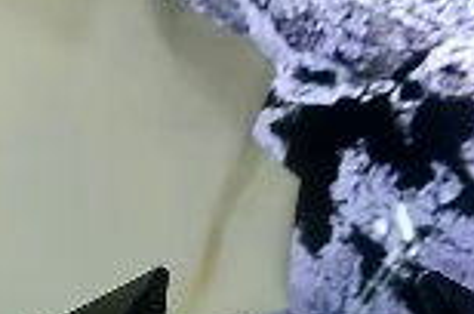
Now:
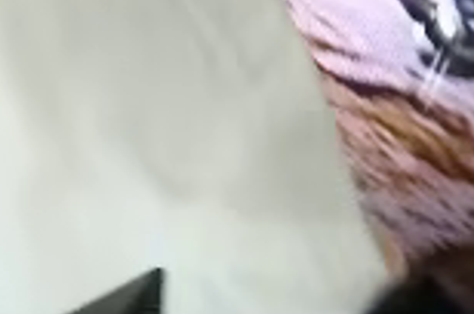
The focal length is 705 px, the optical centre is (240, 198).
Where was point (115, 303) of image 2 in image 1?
on the gripper
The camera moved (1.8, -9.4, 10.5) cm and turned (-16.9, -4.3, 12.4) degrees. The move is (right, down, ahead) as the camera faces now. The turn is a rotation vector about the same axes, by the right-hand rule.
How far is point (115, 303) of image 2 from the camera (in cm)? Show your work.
In image 1: it moves with the camera, so can't triangulate
Depth by eye ~ 15.0 cm
